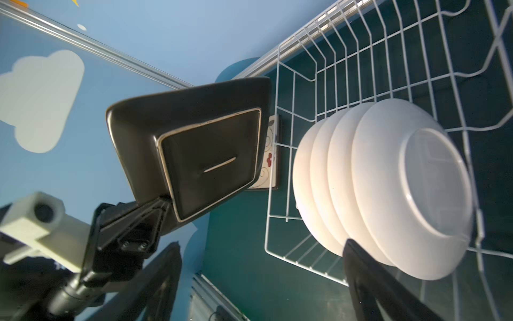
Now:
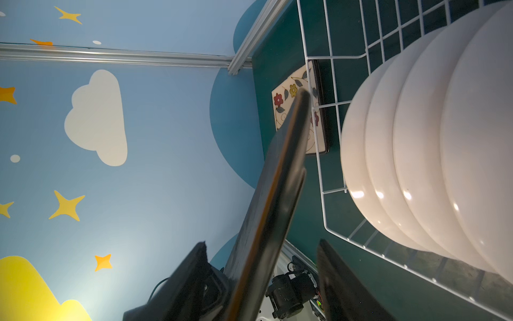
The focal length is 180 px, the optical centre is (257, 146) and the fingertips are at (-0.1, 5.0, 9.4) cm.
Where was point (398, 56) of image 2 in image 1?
[331, 116]
